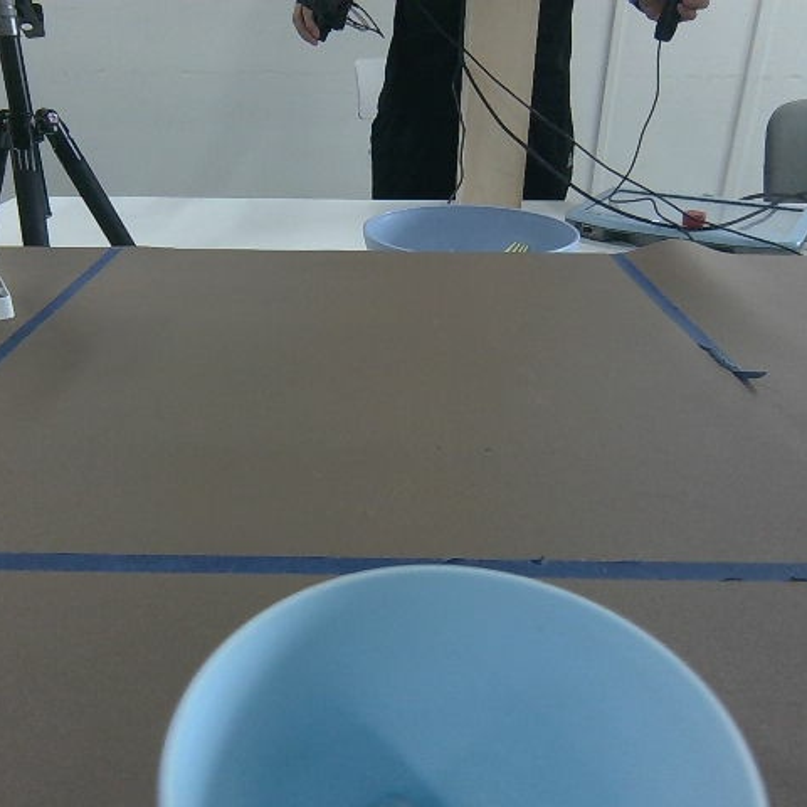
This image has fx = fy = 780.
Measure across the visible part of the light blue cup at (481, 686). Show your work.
Actual size ≈ 8.1 cm
Edges: (189, 686), (705, 686)
Size in pixels = 705 - 189 = 516 px
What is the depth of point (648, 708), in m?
0.122
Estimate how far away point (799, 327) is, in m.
0.487
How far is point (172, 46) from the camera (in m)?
2.230
